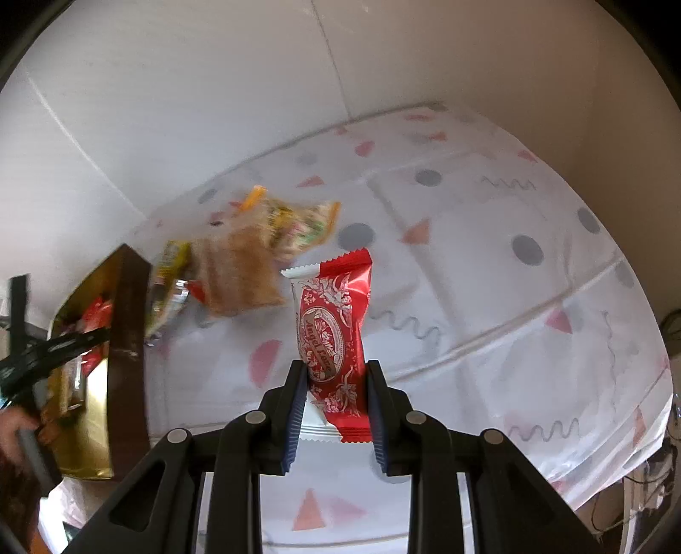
(1) Who's farther from the camera here, the surface at 450,420 or the surface at 144,233?
Solution: the surface at 144,233
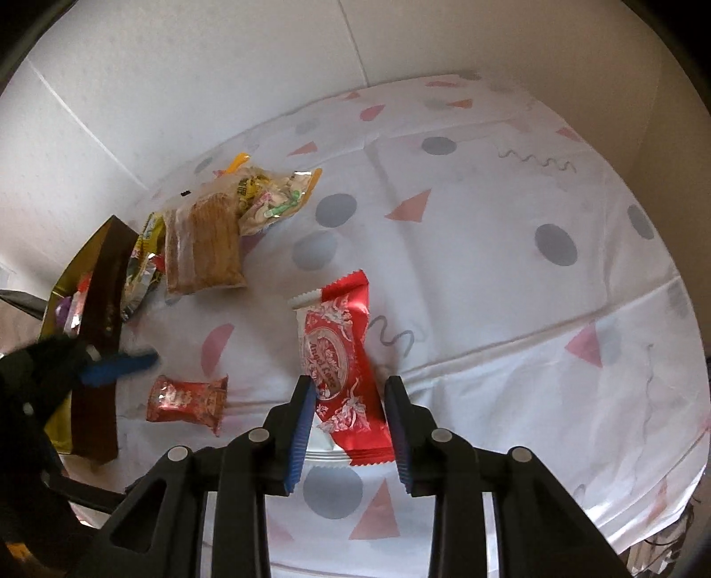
(2) Who's farther from the camera here, the surface at 442,361 or the surface at 469,232?
Solution: the surface at 469,232
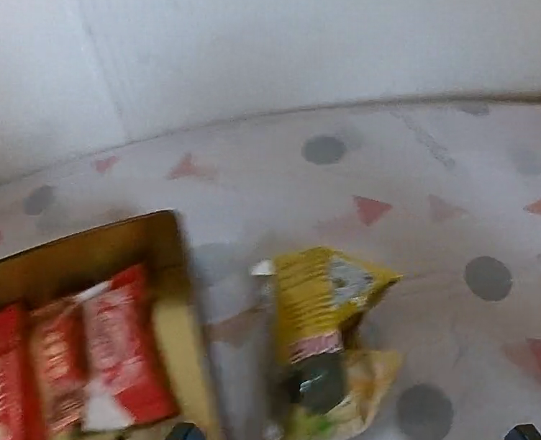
(3) Who's farther from the camera here, the surface at 149,392 or the surface at 292,55?
Solution: the surface at 292,55
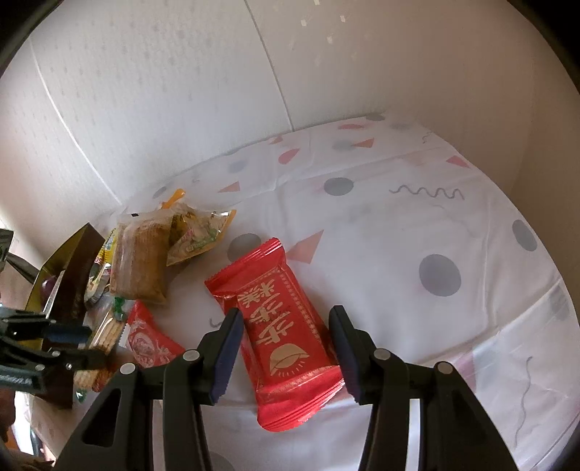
(4) Who's farther from the camera here, the surface at 217,353 or the surface at 178,216?
Solution: the surface at 178,216
